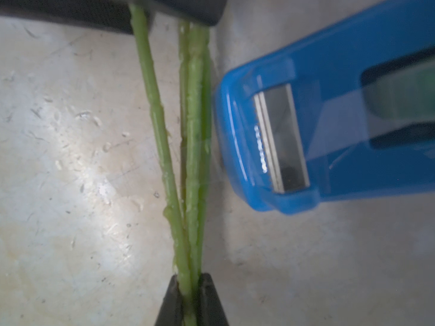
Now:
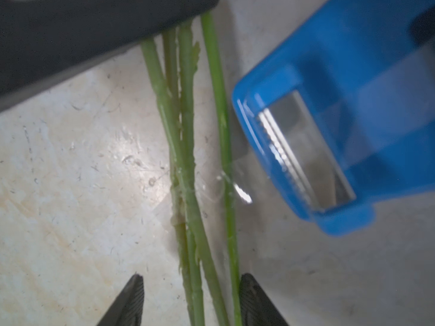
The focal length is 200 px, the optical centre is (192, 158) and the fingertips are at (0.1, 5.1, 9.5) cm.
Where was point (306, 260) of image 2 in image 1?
[238, 253]
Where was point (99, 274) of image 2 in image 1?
[2, 244]
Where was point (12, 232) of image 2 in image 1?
out of view
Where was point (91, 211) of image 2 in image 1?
[15, 164]
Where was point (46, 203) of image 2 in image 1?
out of view
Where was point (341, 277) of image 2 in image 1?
[261, 271]
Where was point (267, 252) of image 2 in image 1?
[207, 241]
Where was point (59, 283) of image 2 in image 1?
out of view
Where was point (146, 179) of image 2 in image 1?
[101, 143]
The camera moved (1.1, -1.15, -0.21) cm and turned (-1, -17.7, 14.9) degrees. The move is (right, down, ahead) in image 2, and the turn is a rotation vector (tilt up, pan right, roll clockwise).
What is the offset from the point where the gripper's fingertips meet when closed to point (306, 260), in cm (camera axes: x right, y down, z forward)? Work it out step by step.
Match in image 1: (238, 253)
Lens distortion: small
Corrected for the turn = (238, 253) rotated by (1, 17.7, -14.9) degrees = (337, 237)
Disparity in x = 337 - 306 = 31 px
Pixels from centre = 337 - 192 = 145 px
Depth = (focal length · move right - pixels from centre · move ahead) / disparity = (200 · 1.1 - 145 · (-0.21)) / 31 = (220 - (-30.45)) / 31 = 250.45 / 31 = 8.1 cm
Right of the camera ≈ 4.6 cm
Down from the camera ≈ 3.8 cm
Offset = (right, down, depth) - fingertips = (4.6, 3.8, 8.1) - (0.1, 5.1, 9.5) = (4.5, -1.3, -1.4) cm
Would the fingertips close on that exact spot? maybe
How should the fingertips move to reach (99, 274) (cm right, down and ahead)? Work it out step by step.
Match in image 1: (2, 244)
Lens distortion: small, but non-square pixels can throw off triangulation
Depth ≈ 13.2 cm
Right of the camera ≈ -6.2 cm
Down from the camera ≈ 7.1 cm
Offset = (right, down, depth) - fingertips = (-6.2, 7.1, 13.2) - (0.1, 5.1, 9.5) = (-6.3, 2.0, 3.7) cm
Would the fingertips close on that exact spot? no
